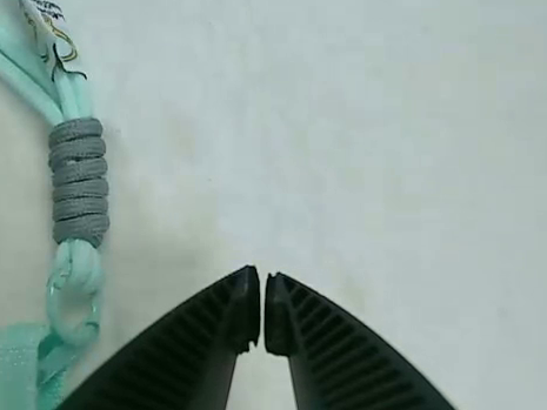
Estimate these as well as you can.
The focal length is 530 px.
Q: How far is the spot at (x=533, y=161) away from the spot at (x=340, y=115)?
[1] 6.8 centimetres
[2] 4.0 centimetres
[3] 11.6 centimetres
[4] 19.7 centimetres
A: [1]
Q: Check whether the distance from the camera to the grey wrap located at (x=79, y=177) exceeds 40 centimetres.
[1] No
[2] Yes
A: [1]
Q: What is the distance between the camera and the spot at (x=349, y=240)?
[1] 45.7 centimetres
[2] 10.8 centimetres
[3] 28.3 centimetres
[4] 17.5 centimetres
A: [4]
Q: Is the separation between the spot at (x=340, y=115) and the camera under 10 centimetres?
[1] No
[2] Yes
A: [1]
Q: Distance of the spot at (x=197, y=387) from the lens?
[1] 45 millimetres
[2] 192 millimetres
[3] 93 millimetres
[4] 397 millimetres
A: [3]
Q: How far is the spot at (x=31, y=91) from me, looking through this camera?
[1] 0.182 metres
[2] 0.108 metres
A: [1]
